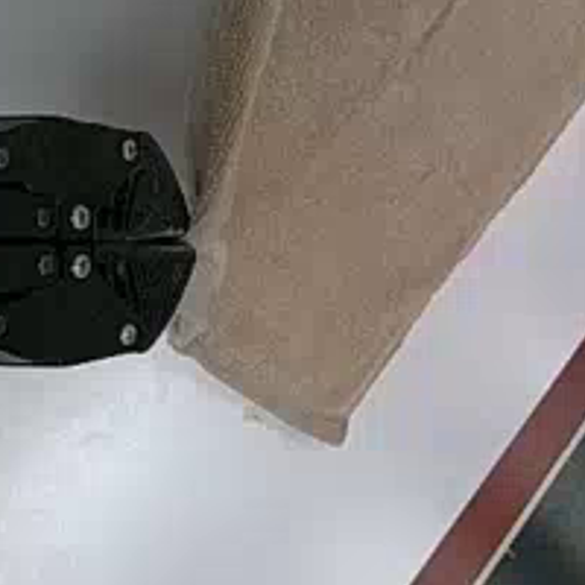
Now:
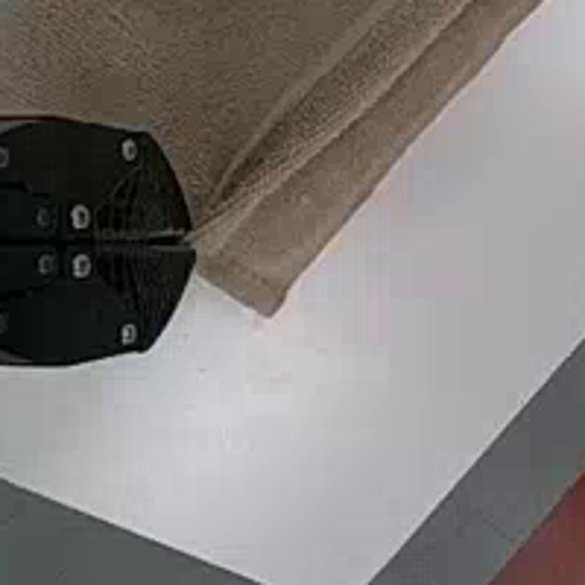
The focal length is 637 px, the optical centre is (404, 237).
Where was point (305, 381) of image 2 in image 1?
[344, 517]
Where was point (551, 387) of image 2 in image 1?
hidden
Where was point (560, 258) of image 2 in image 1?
[500, 397]
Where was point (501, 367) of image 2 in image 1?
[459, 477]
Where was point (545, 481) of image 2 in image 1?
hidden
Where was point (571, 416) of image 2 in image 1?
hidden
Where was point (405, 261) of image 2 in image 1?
[411, 423]
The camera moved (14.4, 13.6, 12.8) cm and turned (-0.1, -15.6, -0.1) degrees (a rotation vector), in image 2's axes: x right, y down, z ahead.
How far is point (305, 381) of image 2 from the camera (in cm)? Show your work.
Match in image 1: (344, 517)
Lens distortion: small
Without the rotation = (344, 517) rotated by (0.1, 15.6, 0.1) degrees = (518, 519)
Disparity in x = 518 - 305 = 213 px
Pixels from centre = 518 - 404 = 114 px
Depth = (focal length * move right - pixels from centre * move ahead) / disparity = (637 * 14.4 - 114 * 12.8) / 213 = (9172.8 - 1459.2) / 213 = 7713.6 / 213 = 36.2 cm
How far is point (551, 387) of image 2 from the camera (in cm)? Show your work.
Match in image 1: hidden, so can't triangulate
Depth: about 189.1 cm
